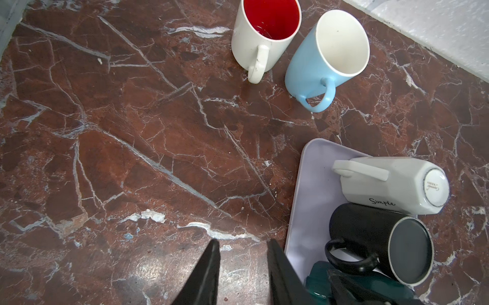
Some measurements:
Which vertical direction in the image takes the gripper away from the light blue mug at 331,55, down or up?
Down
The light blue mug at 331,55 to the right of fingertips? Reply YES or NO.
YES
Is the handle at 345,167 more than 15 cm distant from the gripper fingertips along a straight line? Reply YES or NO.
YES
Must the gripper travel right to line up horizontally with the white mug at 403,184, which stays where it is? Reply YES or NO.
YES
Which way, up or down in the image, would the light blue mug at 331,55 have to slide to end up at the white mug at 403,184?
Down
